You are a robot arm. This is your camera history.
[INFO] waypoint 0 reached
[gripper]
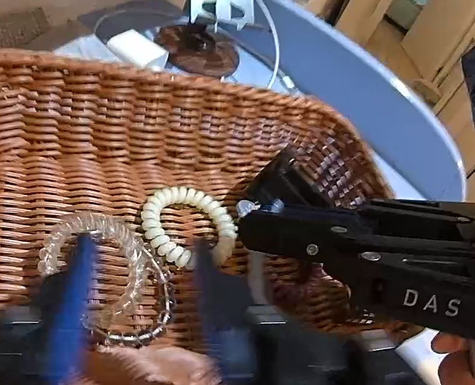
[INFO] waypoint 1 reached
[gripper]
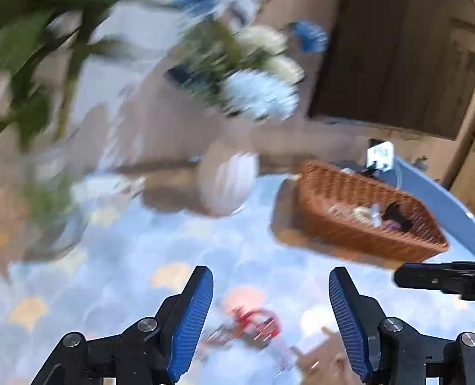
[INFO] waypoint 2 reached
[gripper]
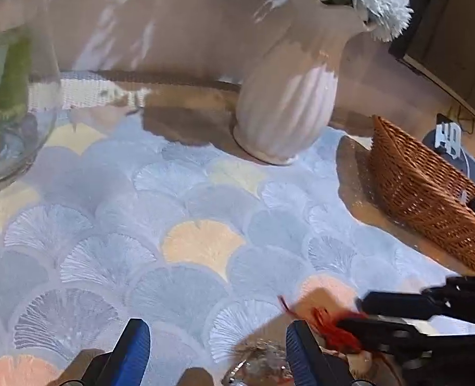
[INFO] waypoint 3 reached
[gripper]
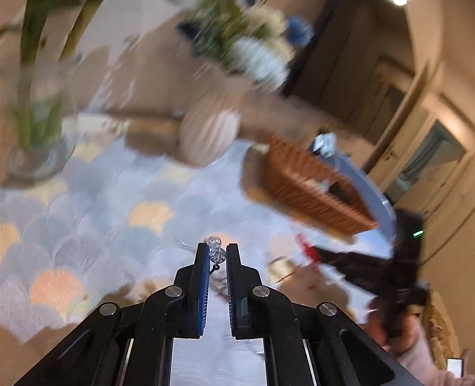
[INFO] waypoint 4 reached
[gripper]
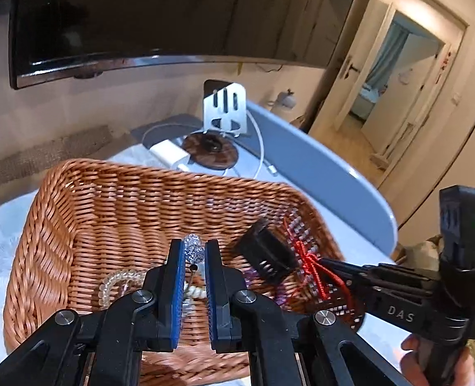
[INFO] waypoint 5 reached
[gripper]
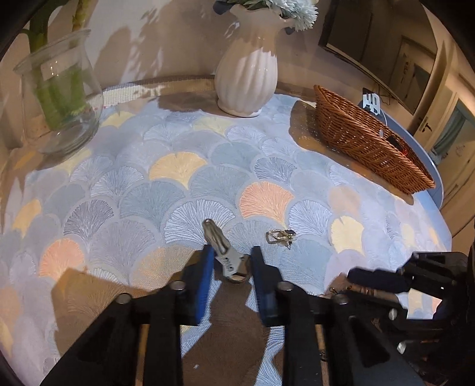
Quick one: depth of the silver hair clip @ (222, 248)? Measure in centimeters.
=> 12.9 centimeters
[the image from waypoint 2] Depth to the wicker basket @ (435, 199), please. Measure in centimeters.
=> 27.5 centimeters
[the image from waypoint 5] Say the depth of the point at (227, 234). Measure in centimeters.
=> 14.1 centimeters
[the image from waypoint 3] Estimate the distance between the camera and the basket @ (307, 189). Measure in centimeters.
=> 34.3 centimeters
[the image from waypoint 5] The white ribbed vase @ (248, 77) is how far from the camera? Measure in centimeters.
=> 20.0 centimeters
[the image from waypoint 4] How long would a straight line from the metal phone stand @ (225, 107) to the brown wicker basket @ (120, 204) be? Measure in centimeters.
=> 21.3 centimeters
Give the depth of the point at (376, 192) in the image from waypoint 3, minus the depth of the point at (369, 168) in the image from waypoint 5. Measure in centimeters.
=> 33.7 centimeters
